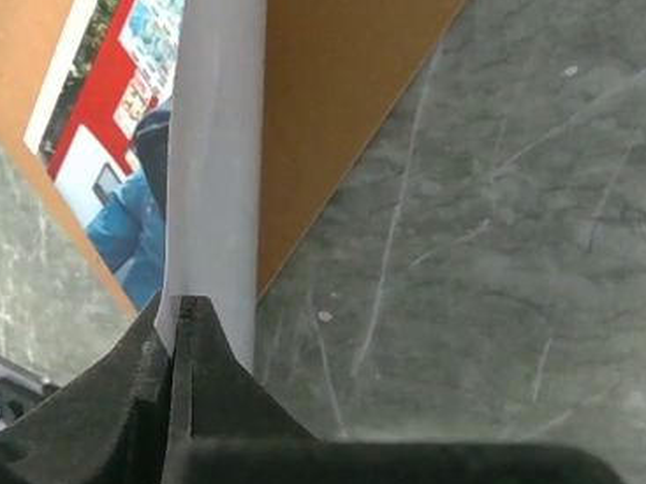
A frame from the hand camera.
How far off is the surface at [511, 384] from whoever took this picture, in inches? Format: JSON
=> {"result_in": 12.9}
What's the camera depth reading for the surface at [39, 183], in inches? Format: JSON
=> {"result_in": 20.6}
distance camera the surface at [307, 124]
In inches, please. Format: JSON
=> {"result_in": 13.4}
